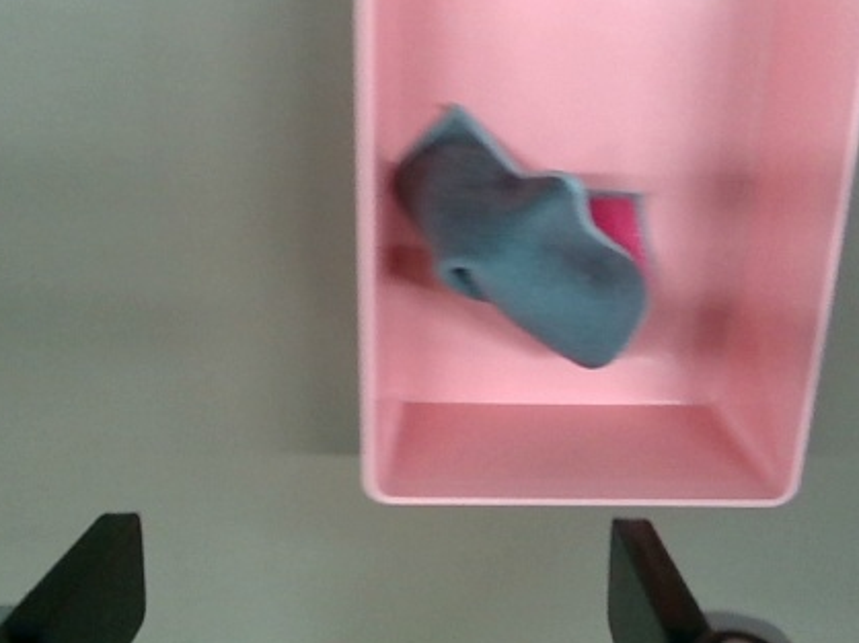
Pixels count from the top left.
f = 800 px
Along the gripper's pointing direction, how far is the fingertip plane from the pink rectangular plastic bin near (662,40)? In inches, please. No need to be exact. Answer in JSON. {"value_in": 13}
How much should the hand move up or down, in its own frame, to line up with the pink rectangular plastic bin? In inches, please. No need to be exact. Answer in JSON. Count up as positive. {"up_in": 6}
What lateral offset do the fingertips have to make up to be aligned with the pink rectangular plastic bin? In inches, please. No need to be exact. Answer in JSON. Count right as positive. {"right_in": 6}
